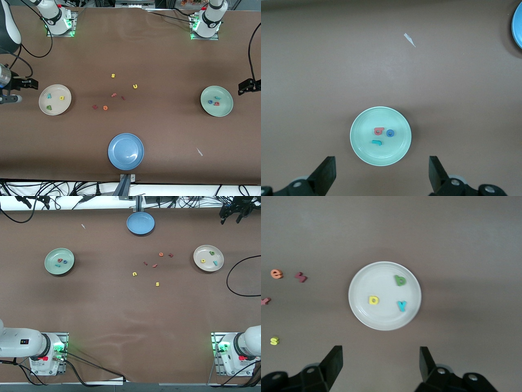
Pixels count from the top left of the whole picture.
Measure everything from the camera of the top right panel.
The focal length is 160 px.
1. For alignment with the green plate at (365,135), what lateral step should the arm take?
0.08 m to the left.
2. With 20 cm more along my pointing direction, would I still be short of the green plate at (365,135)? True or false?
true
